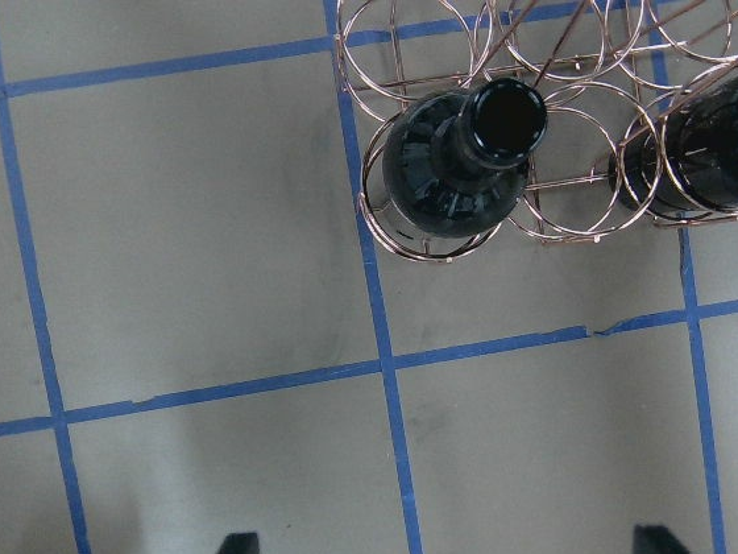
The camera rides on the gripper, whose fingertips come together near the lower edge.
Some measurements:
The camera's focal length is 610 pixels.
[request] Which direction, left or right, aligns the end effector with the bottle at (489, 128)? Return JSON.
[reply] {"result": "right"}
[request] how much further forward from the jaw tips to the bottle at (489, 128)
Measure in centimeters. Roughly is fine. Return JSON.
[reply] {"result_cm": 5}
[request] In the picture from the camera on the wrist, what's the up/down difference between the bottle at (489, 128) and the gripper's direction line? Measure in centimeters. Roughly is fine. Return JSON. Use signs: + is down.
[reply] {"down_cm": -12}
